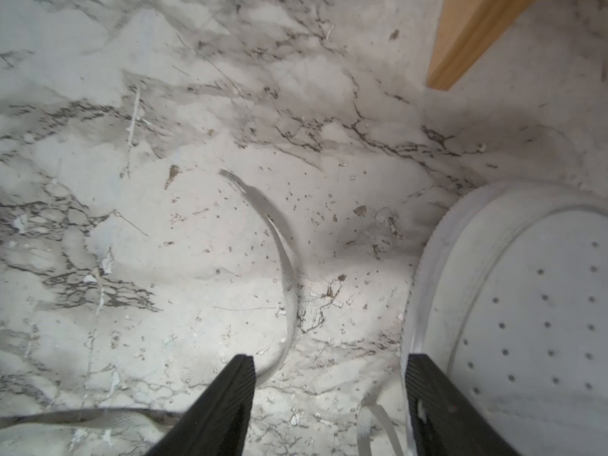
[request] What depth would a depth sensor at the camera report for the surface at (268, 370)?
[A] 6.9 cm [B] 15.1 cm
[reply] B
[request] From the camera, how far is the surface at (111, 73)?
[A] 3.4 cm [B] 7.0 cm [C] 14.6 cm
[reply] C
[request] how far away is the surface at (46, 325) from the camera in this shot
[A] 40.6 cm [B] 25.8 cm [C] 16.4 cm
[reply] C
[request] What's the length of the vector from the surface at (46, 325) to the surface at (111, 73)?
[A] 89.6 cm [B] 14.2 cm [C] 48.4 cm [D] 26.2 cm
[reply] B
[request] How far is the surface at (395, 38) from me, looking through this camera?
[A] 12.8 cm [B] 42.6 cm [C] 23.3 cm
[reply] A
[request] Of the two, the surface at (39, 408) and the surface at (258, 46), which is closest to the camera?
[A] the surface at (39, 408) [B] the surface at (258, 46)
[reply] B
[request] Measure the surface at (39, 408) to the surface at (395, 38), straight line.
[A] 17.6 cm [B] 28.7 cm [C] 46.9 cm [D] 10.8 cm
[reply] B
